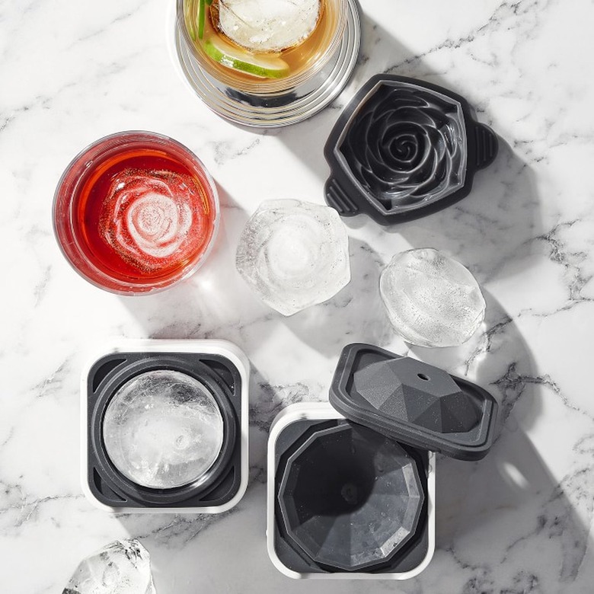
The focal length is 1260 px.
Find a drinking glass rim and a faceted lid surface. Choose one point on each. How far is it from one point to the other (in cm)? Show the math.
Drinking glass rim: pixel (91, 266), depth ≈ 62.7 cm
Faceted lid surface: pixel (413, 403), depth ≈ 60.7 cm
Difference in the image plane ≈ 17.2 cm
Depth difference = 62.7 - 60.7 = 2.0 cm
Straight-line distance = sqrt(difference in the image plane^2 + depth difference^2) = sqrt(17.2^2 + 2.0^2) = 17.3 cm
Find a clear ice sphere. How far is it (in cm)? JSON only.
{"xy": [162, 429], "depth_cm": 64.0}
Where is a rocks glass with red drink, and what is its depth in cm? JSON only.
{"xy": [135, 212], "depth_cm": 64.2}
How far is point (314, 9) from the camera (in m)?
0.628
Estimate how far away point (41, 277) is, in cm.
67.6
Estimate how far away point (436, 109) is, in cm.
65.2
